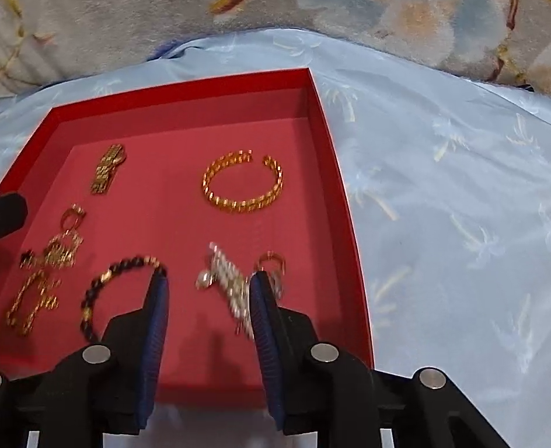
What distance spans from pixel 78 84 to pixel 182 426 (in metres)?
0.403

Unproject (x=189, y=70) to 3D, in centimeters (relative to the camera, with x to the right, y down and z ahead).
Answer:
(-8.4, -15.7, 34.0)

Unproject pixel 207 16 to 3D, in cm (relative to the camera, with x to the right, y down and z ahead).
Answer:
(-6.5, -21.9, 33.1)

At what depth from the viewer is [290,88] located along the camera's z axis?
288 millimetres

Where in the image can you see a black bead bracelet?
(113, 289)

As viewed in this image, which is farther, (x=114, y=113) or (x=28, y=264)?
(x=114, y=113)

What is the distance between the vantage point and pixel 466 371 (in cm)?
17.9

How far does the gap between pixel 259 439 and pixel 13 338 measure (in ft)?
0.548

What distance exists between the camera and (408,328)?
0.656ft

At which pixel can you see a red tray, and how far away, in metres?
(352, 271), 0.167 metres

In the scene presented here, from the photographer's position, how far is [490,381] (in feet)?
0.565

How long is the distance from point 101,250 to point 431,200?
0.805 feet

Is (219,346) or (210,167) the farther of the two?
(210,167)

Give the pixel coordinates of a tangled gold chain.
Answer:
(43, 277)

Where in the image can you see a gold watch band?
[107, 169]

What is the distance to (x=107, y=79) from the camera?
36.6cm

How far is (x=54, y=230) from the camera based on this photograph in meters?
0.245

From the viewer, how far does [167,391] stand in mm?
135

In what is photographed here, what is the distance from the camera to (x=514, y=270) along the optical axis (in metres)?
0.219

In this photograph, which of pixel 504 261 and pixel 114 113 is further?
pixel 114 113

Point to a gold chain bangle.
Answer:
(243, 181)

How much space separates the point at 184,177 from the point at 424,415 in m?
0.245
